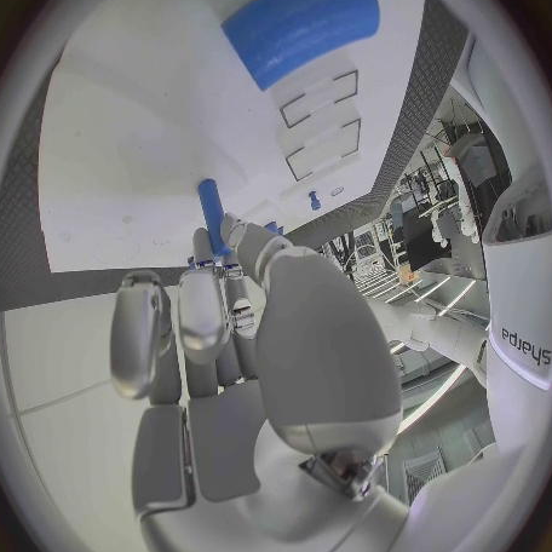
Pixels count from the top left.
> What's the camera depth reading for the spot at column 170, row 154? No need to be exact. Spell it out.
four inches
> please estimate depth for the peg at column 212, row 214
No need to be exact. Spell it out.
five inches
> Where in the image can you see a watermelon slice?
no watermelon slice in this image
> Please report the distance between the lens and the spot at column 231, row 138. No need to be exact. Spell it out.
four inches
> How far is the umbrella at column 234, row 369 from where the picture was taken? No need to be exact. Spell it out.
umbrella not visible
